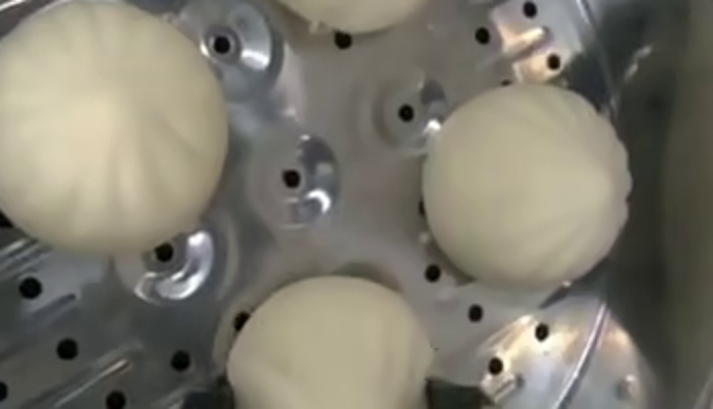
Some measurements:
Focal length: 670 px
Give me the depth of the point at (x=463, y=70). (Unit: inches)
Answer:
roughly 10.3 inches
The point at (x=506, y=161) — depth, in inches?
Answer:
roughly 8.9 inches
Estimate how far from the lens the point at (x=251, y=192) is. (Unit: inches)
Answer:
roughly 9.2 inches
The point at (x=166, y=359) nearer to the lens than the point at (x=436, y=267)? Return a boolean.
Answer:
true
Report the depth value at the point at (x=540, y=88). (Unit: inches)
Answer:
roughly 9.5 inches
